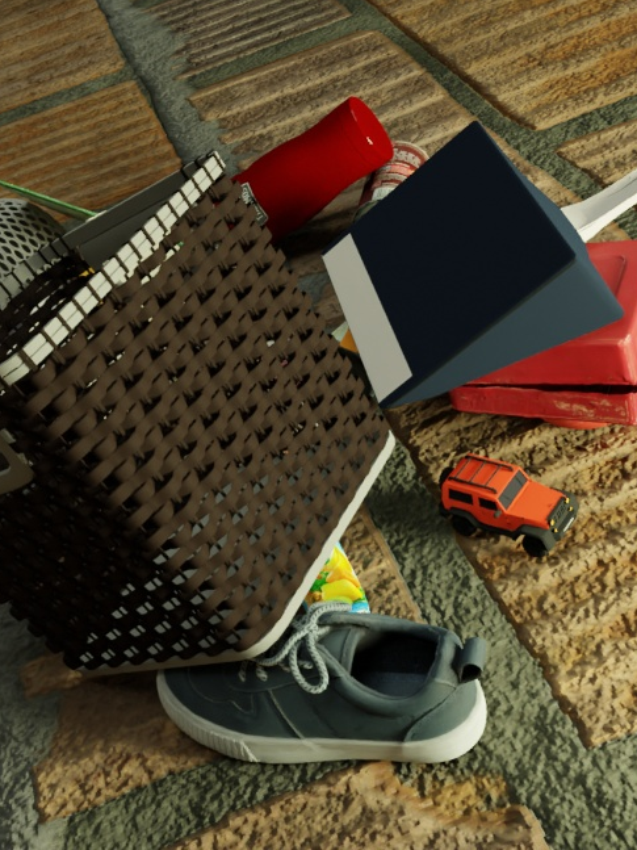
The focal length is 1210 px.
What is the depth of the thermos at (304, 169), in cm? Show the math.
Edges: (259, 207), (383, 126)
True size parallel to the image plane ≈ 15.7 cm
Apparent size = √((383 - 259)² + (207 - 126)²) = 148 px
Depth = focal length · true size / apparent size = 1210 · 15.7 / 148 = 128.4 cm
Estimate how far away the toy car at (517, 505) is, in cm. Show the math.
Edges: (439, 481), (574, 521)
True size parallel to the image plane ≈ 10.2 cm
Apparent size = √((574 - 439)² + (521 - 481)²) = 141 px
Depth = focal length · true size / apparent size = 1210 · 10.2 / 141 = 87.5 cm
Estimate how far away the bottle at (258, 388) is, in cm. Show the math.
Edges: (265, 337), (265, 439)
True size parallel to the image plane ≈ 9.0 cm
Apparent size = 439 - 337 = 102 px
Depth = focal length · true size / apparent size = 1210 · 9.0 / 102 = 106.8 cm
